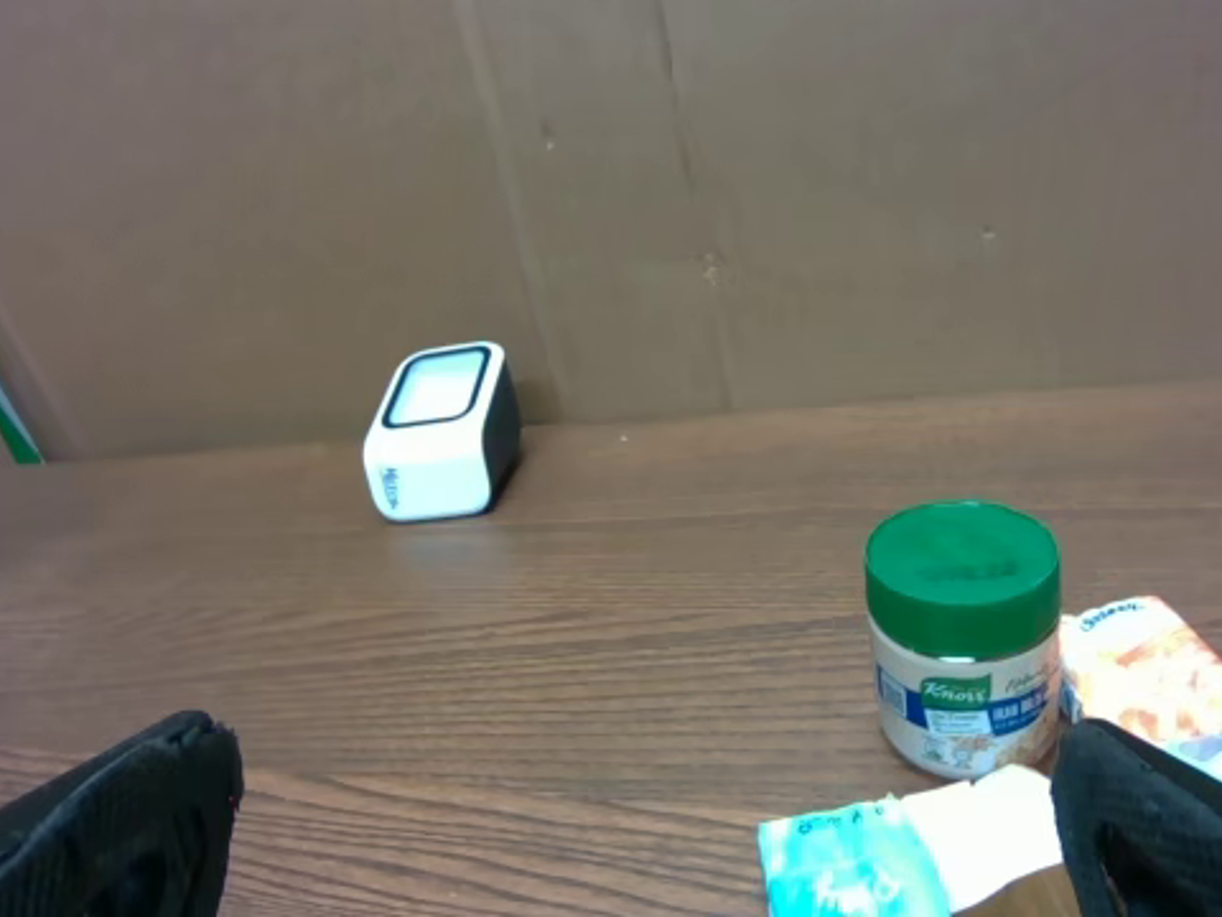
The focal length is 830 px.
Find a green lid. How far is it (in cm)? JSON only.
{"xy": [961, 556], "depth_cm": 28.4}
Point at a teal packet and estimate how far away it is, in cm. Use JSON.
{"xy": [849, 864], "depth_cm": 24.6}
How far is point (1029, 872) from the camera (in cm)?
24.8
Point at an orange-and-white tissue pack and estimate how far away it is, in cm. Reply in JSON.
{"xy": [1154, 683], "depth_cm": 29.2}
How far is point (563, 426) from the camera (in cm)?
69.0
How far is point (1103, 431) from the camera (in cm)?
50.3
